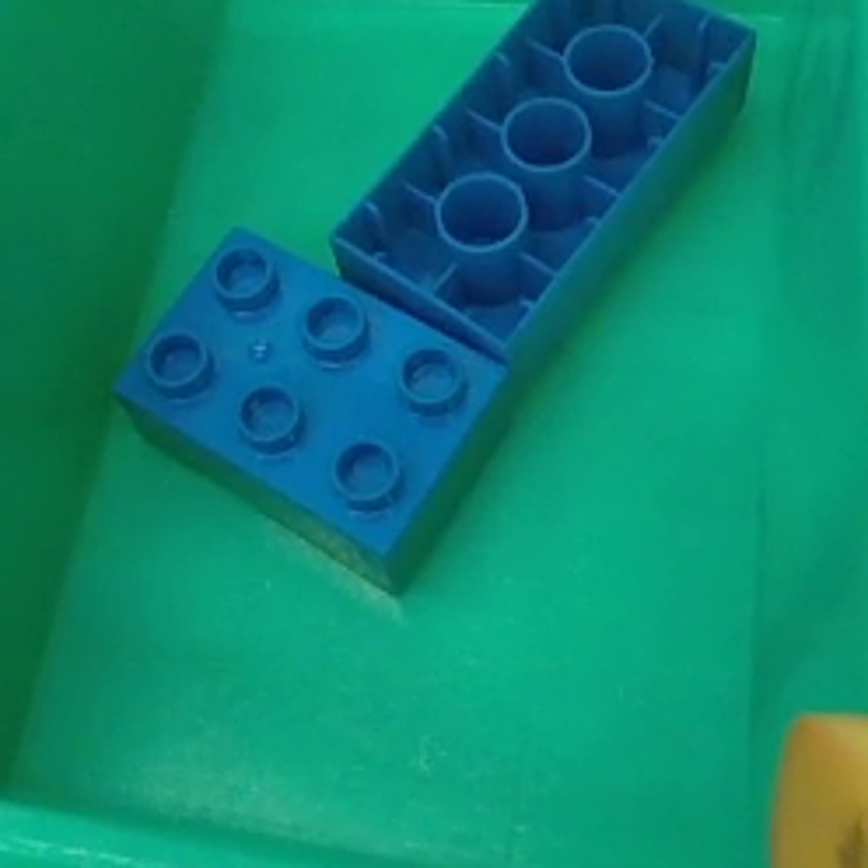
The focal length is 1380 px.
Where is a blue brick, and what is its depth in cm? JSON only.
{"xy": [586, 120], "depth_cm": 20.5}
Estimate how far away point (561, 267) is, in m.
0.192
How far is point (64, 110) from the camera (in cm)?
19.2
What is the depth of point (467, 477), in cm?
19.6
